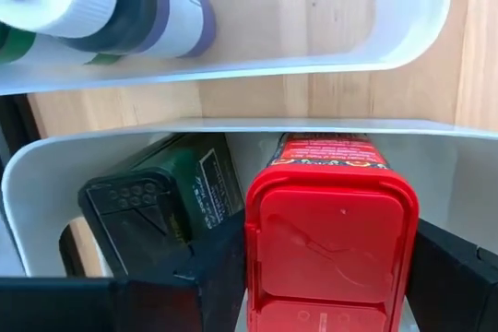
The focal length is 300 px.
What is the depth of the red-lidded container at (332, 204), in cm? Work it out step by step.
True size: about 4.6 cm
Opposite edges: (246, 232), (415, 232)
Size in pixels = 415 - 246 = 169 px
Depth = focal length * true size / size in pixels = 300 * 4.6 / 169 = 8.2 cm
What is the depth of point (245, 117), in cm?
16.8
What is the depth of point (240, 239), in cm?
8.4
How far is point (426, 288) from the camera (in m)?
0.081
